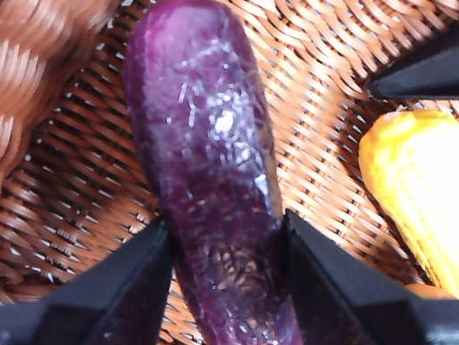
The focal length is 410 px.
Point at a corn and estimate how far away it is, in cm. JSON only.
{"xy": [438, 203], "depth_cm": 16.6}
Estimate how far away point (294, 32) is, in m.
0.18
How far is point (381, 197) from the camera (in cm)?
17.3
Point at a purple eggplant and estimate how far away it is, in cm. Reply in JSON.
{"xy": [205, 149], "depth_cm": 9.4}
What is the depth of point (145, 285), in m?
0.08
